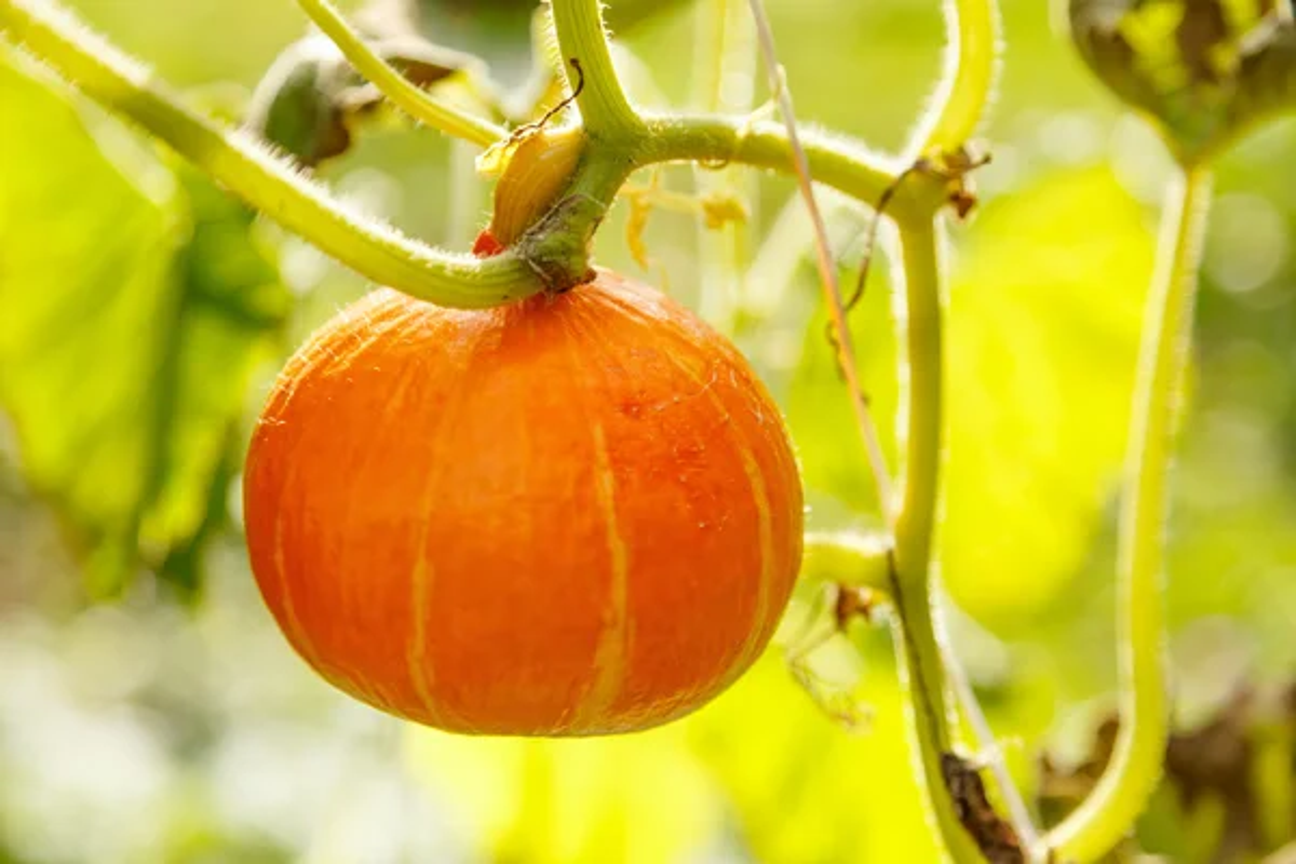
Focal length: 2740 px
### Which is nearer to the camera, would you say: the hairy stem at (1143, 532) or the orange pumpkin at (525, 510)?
The orange pumpkin is closer.

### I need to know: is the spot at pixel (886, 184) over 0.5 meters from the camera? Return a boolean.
True

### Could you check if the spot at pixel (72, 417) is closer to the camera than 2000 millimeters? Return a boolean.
True

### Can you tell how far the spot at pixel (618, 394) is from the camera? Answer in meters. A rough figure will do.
It's 0.74 meters away.

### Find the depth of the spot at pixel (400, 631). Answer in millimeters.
Maybe 736 millimeters.

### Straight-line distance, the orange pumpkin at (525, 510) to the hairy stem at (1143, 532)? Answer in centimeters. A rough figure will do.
Close to 28 centimeters.

